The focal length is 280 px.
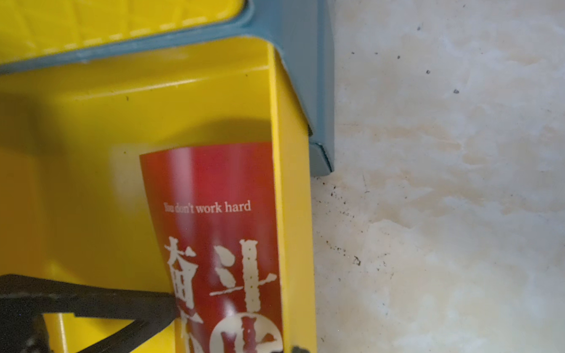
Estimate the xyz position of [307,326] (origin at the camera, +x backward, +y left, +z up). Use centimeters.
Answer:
(-10.9, -1.0, -5.6)

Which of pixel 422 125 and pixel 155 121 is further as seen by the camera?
pixel 422 125

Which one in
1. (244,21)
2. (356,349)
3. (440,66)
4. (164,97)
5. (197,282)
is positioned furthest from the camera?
(440,66)

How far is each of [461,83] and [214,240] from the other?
193 mm

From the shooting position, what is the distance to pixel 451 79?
0.200 m

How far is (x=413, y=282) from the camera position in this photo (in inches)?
7.14

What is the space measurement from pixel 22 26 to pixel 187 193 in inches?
2.59

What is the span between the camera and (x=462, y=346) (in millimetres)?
167

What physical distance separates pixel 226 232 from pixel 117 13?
2.98 inches

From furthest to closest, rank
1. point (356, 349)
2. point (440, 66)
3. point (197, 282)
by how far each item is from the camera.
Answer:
point (440, 66)
point (356, 349)
point (197, 282)

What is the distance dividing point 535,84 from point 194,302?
0.786 ft

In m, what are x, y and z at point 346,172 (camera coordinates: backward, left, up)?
(-0.208, -0.047, 0.002)

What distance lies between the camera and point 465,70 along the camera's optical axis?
0.198 metres

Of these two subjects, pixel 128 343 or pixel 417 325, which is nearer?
pixel 128 343

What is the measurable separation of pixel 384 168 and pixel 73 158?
0.653 feet

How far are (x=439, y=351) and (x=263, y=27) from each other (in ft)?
0.650

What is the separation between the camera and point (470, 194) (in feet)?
0.597

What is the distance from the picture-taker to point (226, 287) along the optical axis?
118mm

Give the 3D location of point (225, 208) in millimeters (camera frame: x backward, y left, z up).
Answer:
(-115, 23, -12)

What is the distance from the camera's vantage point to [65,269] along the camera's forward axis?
0.579ft

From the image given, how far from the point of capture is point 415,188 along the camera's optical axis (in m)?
0.192

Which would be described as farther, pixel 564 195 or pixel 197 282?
pixel 564 195

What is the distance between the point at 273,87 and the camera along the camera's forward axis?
0.074 metres
